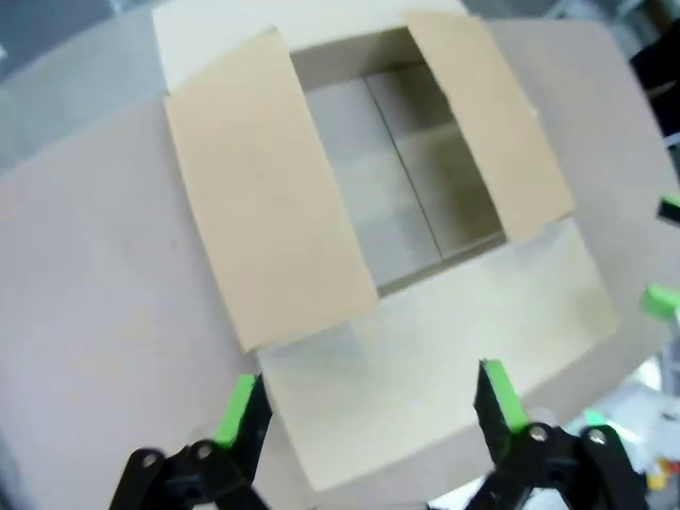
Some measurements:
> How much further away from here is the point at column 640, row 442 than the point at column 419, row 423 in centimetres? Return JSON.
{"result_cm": 19.7}
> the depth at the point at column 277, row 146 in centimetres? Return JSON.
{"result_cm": 28.2}
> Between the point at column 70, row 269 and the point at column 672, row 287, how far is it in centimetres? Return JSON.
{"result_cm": 92.4}
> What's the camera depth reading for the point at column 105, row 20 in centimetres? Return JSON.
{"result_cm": 124.9}
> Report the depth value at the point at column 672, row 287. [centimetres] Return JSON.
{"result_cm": 50.5}
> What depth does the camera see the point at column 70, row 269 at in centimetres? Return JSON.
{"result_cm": 38.1}
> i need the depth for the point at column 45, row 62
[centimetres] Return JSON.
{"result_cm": 119.3}
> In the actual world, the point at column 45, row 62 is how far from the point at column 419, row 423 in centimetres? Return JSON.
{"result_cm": 194.5}
